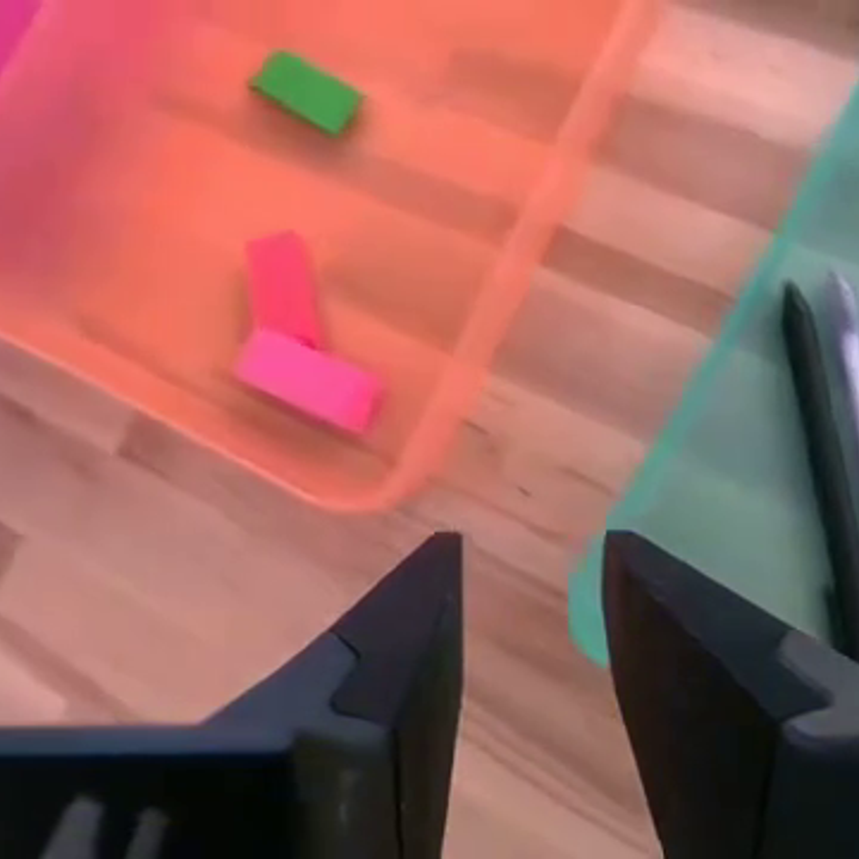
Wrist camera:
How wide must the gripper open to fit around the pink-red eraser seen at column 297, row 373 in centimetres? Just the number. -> 2.1
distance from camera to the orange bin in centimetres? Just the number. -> 32.0
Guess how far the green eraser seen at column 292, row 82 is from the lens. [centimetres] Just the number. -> 30.7
